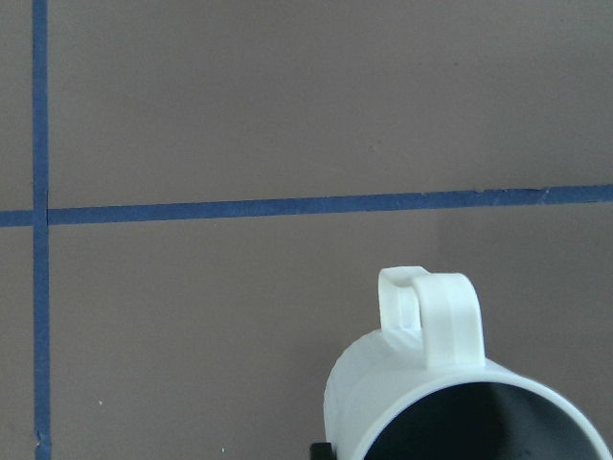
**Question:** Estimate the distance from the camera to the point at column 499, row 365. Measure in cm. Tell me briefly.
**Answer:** Depth: 25.4 centimeters.

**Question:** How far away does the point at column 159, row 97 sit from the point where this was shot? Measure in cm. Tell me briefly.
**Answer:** 27.5 centimeters, roughly.

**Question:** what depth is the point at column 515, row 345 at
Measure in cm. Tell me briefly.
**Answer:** Somewhere near 25.8 centimeters.

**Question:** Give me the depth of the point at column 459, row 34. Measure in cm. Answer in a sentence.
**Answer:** It's 26.7 centimeters away.

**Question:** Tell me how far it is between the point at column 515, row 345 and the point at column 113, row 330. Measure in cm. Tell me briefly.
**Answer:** Straight line: 23.9 centimeters.

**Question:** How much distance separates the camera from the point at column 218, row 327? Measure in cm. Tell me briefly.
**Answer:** Somewhere near 26.7 centimeters.

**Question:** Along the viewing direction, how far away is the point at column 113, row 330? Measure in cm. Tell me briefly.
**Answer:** Roughly 27.0 centimeters from the viewpoint.

